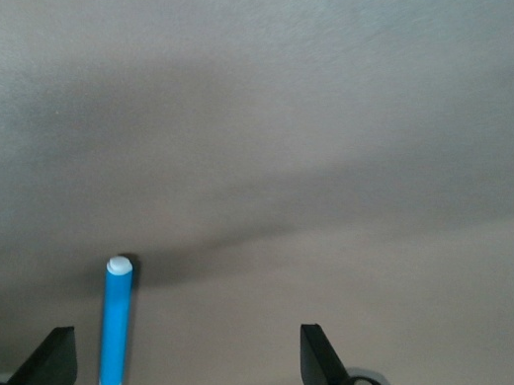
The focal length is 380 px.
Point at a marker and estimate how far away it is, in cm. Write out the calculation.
Position in the image: (115, 336)
Opposite edges: (101, 340), (127, 342)
Size in pixels = sqrt((127 - 101)^2 + (342 - 340)^2) = 26 px
Actual size: about 1.6 cm
Distance = focal length * actual size / size in pixels = 380 * 1.6 / 26 = 23.4 cm
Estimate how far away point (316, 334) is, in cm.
13.8
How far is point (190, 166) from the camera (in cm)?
21.9
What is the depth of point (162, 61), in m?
0.20
